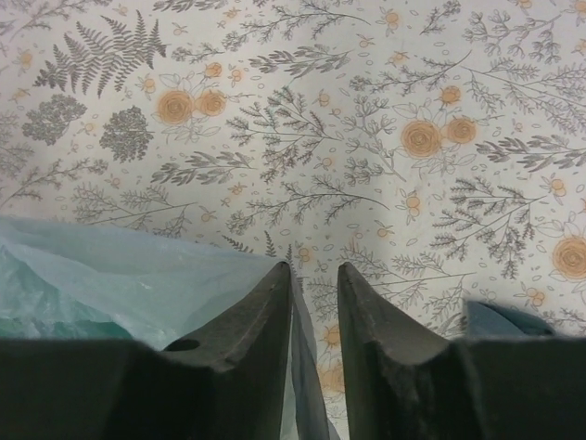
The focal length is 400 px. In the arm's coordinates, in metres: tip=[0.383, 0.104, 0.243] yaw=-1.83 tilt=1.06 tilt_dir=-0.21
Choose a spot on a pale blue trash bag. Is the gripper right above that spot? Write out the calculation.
Pale blue trash bag: pixel (24, 278)
Spot straight below the gripper: (339, 286)
Gap right in the picture ≈ -0.192 m
Gap up in the picture ≈ 0.002 m
Picture right, in the arm's axes = (cos(yaw), sin(yaw)) = (cos(-1.83), sin(-1.83)) = (-0.256, -0.967)
Picture up, in the arm's axes = (-sin(yaw), cos(yaw)) = (0.967, -0.256)
Move = gap right × picture right + gap up × picture up = -0.192 × (-0.256, -0.967) + 0.002 × (0.967, -0.256) = (0.051, 0.185) m
Goal = tip + move = (0.383, 0.104) + (0.051, 0.185) = (0.434, 0.289) m
Distance to move = √(0.051² + 0.185²) = 0.192 m
Lined up (within 0.02 m)? 0.192 ≥ 0.02, so no
